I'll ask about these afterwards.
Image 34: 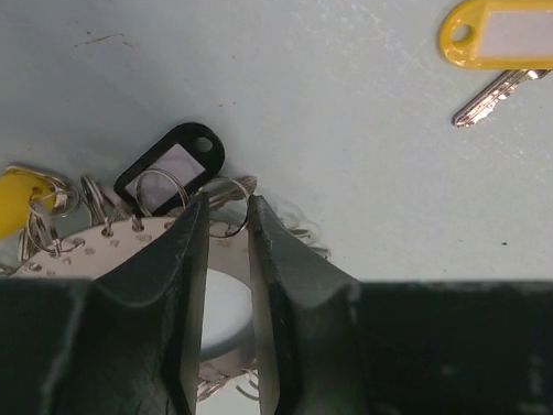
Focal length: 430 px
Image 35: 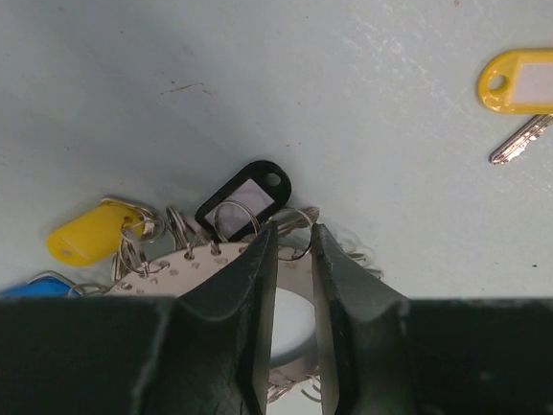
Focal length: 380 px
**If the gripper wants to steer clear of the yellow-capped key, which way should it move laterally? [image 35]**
left

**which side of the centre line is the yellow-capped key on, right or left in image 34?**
right

